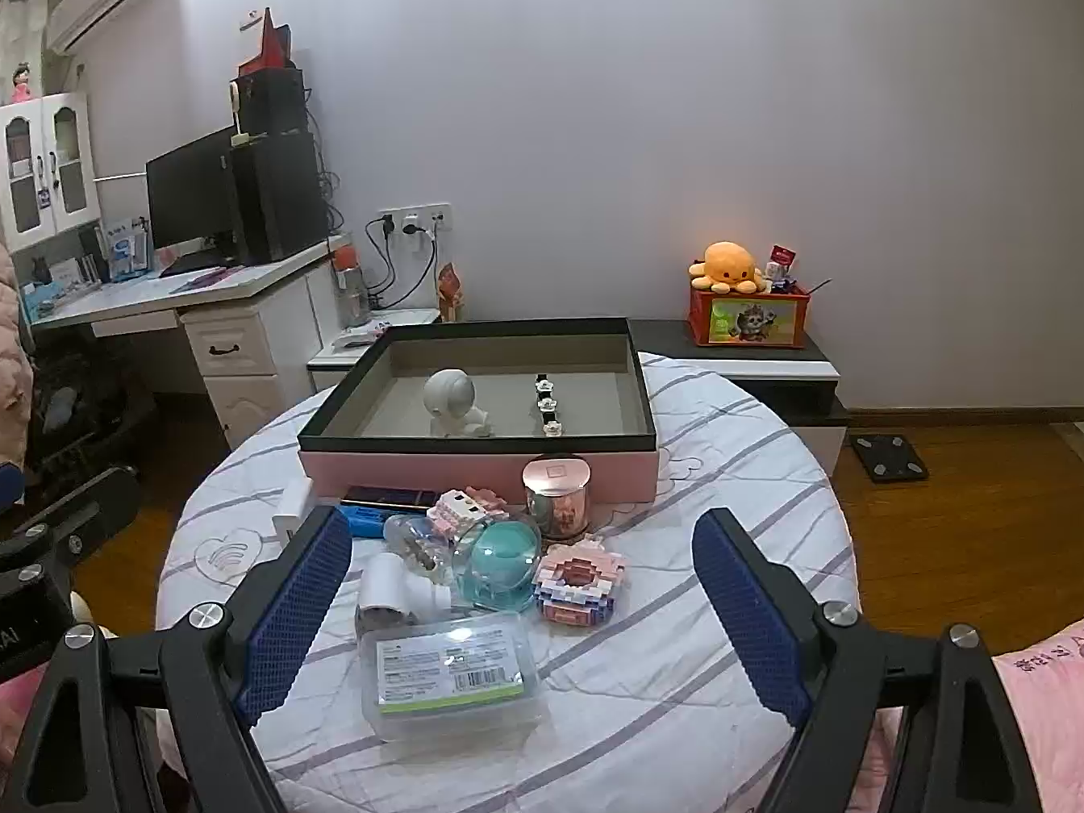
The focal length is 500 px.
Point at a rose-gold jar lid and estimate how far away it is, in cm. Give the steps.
Position in the image: (552, 476)
Edge pixels: (523, 477), (589, 477)
Size in the image = 589 - 523 = 66 px
Actual size ≈ 4.4 cm
Distance = focal length * actual size / size in the image = 500 * 4.4 / 66 = 33.3 cm
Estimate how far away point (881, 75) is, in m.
1.01
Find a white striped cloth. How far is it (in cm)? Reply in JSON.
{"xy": [656, 752], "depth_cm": 18.7}
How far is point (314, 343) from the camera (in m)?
1.40
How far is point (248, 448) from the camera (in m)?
0.47
